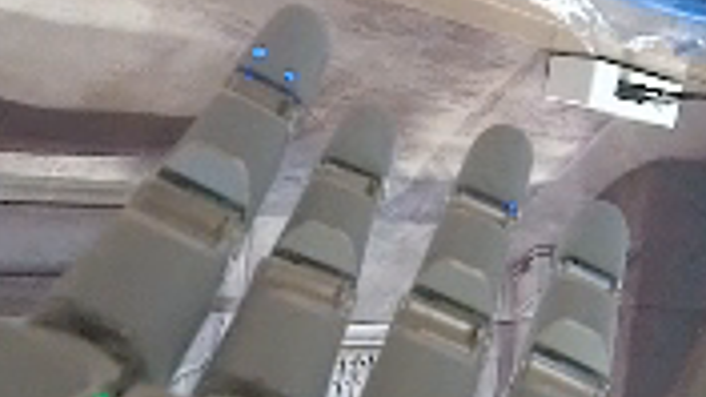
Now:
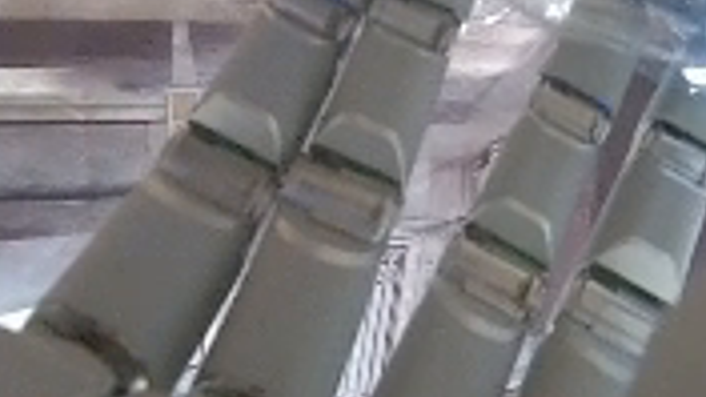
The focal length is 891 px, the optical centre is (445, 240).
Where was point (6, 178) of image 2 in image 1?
[72, 256]
